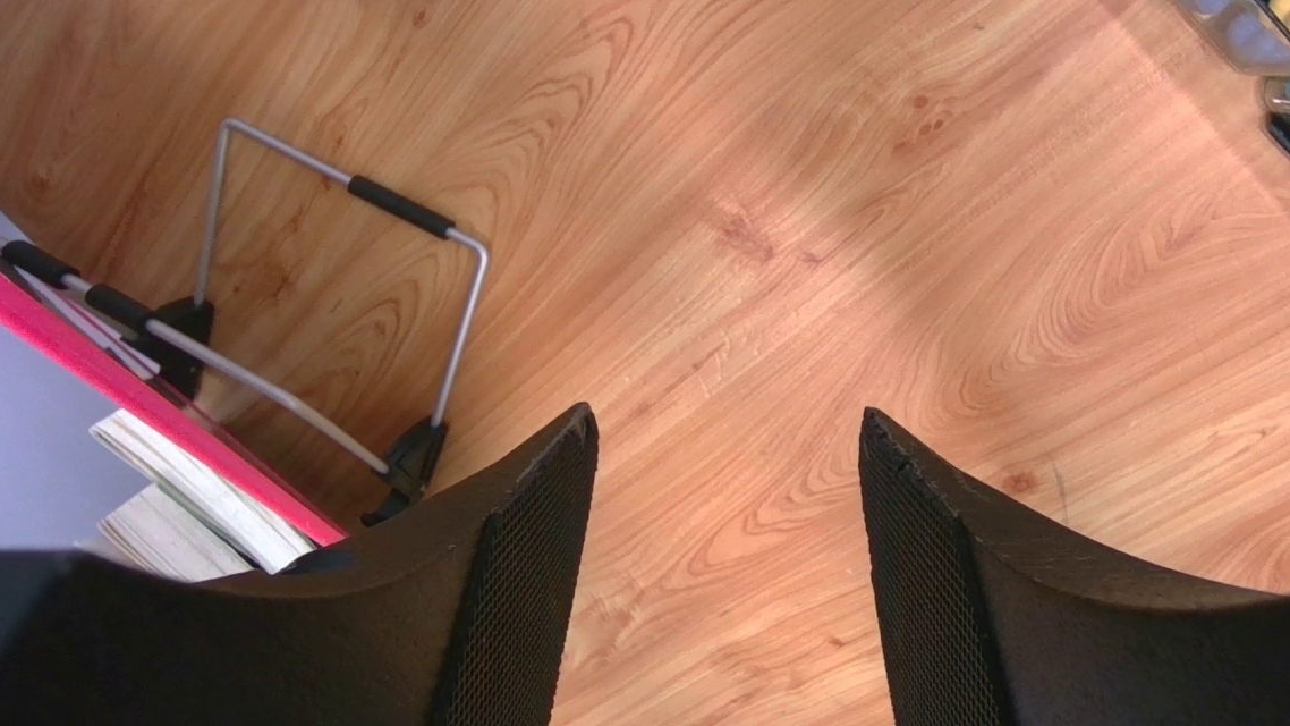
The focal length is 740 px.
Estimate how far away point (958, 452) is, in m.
0.341
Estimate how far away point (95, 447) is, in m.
0.319
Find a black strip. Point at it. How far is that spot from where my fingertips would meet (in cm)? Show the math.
Where the fingertips would meet: at (726, 419), depth: about 14.9 cm
Black strip: at (364, 188), depth: about 35.2 cm
Forward = object depth - fingertip depth = 35.2 - 14.9 = 20.3 cm
Right of the fingertips: about -17.5 cm
Down from the fingertips: about -8.4 cm
Distance = sqrt(forward^2 + right^2 + down^2) = sqrt(20.3^2 + (-17.5)^2 + (-8.4)^2) = 28.1 cm
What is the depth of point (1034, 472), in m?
0.336
